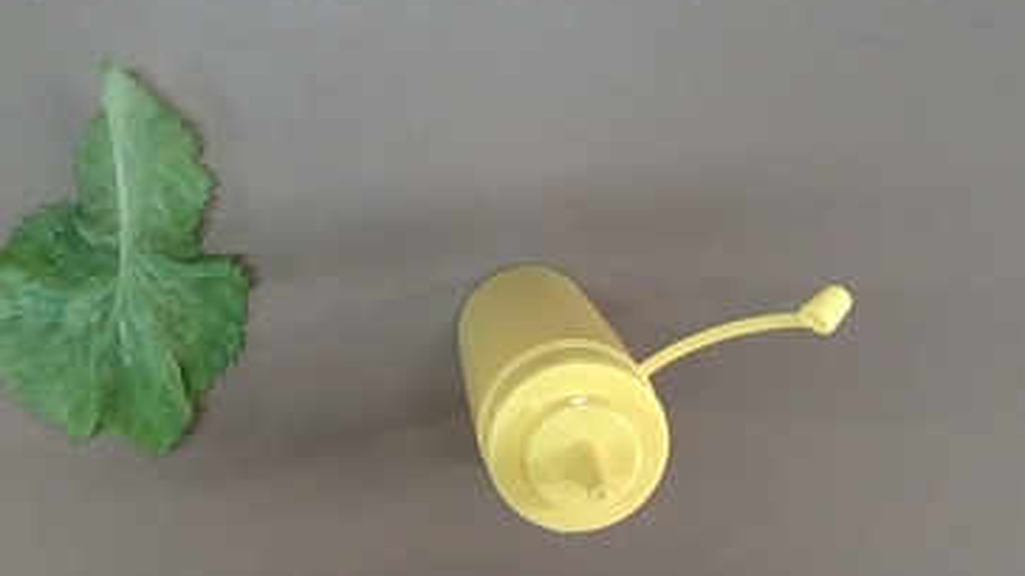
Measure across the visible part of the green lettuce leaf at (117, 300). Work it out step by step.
Actual size ≈ 14.0 cm
Edge pixels: (47, 415), (200, 165)
Apparent size = √((200 - 47)² + (415 - 165)²) = 293 px
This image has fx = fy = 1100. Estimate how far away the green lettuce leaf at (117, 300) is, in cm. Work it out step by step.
Distance = focal length · actual size / apparent size = 1100 · 14.0 / 293 = 52.6 cm
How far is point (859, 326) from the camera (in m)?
0.53
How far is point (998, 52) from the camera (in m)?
0.49
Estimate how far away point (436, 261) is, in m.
0.51
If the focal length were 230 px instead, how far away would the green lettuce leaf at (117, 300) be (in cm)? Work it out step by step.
Distance = focal length · actual size / apparent size = 230 · 14.0 / 293 = 11.0 cm
